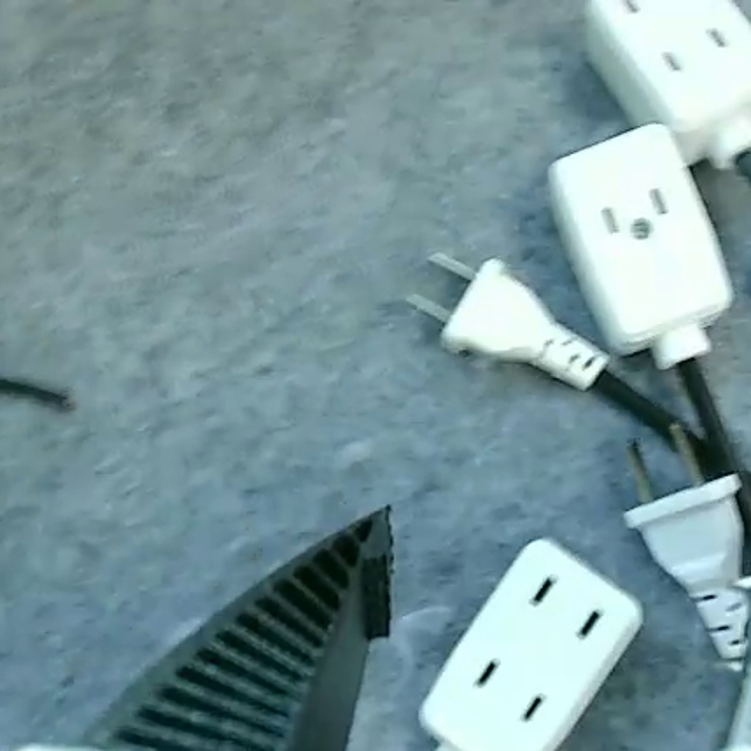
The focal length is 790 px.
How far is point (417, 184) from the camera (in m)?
0.223
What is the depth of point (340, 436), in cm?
20.9
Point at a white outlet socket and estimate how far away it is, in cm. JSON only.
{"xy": [531, 666], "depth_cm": 16.8}
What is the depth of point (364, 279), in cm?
21.9
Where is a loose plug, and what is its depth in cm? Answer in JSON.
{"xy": [510, 326], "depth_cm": 19.8}
